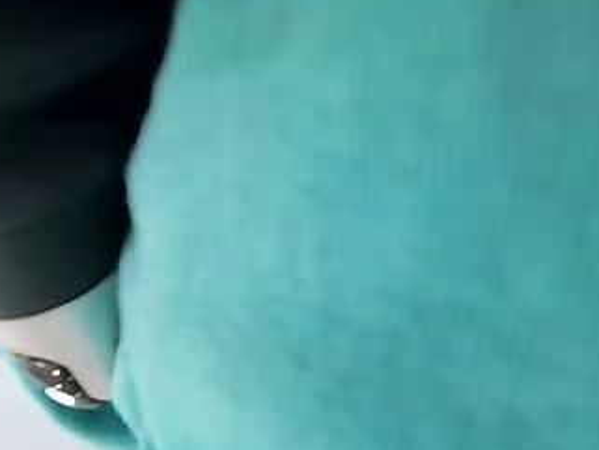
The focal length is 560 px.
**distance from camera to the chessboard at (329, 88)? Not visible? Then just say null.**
null

